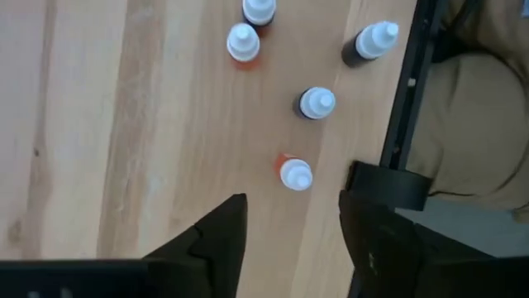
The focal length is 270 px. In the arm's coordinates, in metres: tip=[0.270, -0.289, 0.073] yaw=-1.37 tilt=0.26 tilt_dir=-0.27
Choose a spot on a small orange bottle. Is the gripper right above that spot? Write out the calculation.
Small orange bottle: pixel (293, 170)
Spot straight below the gripper: (269, 168)
Offset right in the picture ≈ 0.009 m
Offset up in the picture ≈ 0.005 m
Picture right, in the arm's axes = (cos(yaw), sin(yaw)) = (cos(-1.37), sin(-1.37)) = (0.199, -0.980)
Picture up, in the arm's axes = (-sin(yaw), cos(yaw)) = (0.980, 0.199)
Move = offset right × picture right + offset up × picture up = 0.009 × (0.199, -0.980) + 0.005 × (0.980, 0.199) = (0.007, -0.008) m
Goal = tip + move = (0.270, -0.289) + (0.007, -0.008) = (0.277, -0.297) m
Length of the move = √(0.007² + (-0.008)²) = 0.011 m
Lined up (within 0.02 m)? 0.011 < 0.02, so yes
